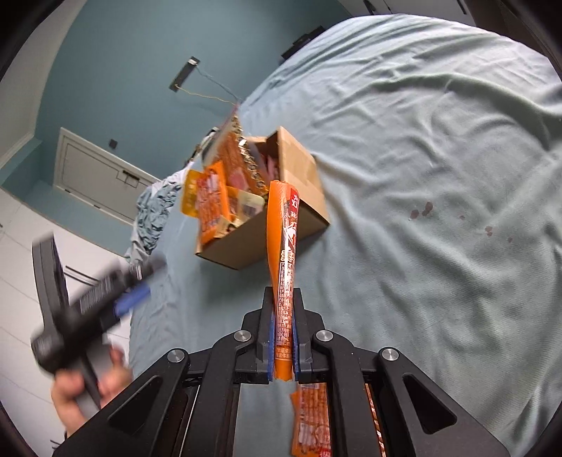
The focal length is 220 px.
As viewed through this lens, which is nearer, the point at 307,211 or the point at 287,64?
the point at 307,211

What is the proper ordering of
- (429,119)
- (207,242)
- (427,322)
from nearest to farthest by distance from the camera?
(427,322) < (429,119) < (207,242)

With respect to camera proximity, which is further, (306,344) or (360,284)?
(360,284)

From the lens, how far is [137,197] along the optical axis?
194.2cm

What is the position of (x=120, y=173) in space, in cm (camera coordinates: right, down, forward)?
(-162.2, -67.2, 167.8)

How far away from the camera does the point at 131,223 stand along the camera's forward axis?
84.94 inches

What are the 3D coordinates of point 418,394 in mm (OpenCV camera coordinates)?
(45, 51, 46)

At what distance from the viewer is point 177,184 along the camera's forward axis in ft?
3.27

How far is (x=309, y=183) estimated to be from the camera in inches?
9.61

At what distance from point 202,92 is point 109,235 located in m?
1.74

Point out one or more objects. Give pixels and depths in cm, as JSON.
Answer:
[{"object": "long orange snack packet", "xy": [284, 239], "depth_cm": 10.8}, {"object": "box", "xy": [245, 246], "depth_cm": 26.8}, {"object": "door", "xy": [102, 175], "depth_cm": 161.8}]

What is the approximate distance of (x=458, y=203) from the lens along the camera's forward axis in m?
0.14

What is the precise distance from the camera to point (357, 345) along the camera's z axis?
0.549ft

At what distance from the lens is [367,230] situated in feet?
0.67

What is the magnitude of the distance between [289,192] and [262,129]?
46.7 cm

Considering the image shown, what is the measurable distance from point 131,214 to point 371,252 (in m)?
2.65

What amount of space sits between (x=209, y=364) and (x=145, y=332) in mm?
801

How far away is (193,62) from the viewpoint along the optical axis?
113.1cm
